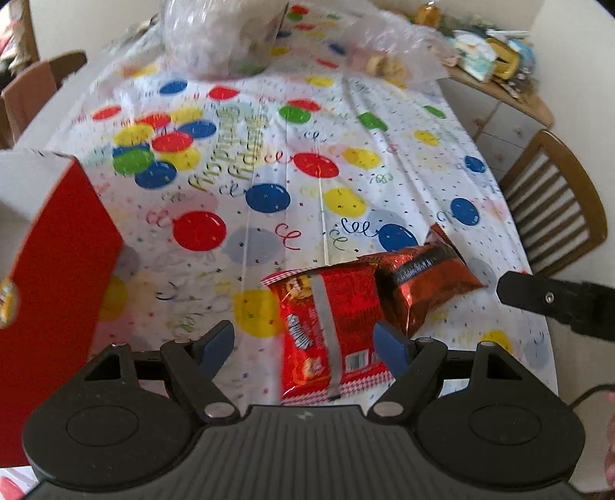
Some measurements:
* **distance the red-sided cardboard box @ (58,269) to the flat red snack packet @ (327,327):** 7.6 in.
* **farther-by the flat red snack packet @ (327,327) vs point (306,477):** 6.3 in.
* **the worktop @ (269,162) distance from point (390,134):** 7.7 in.
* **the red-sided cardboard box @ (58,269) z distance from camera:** 5.4 in.
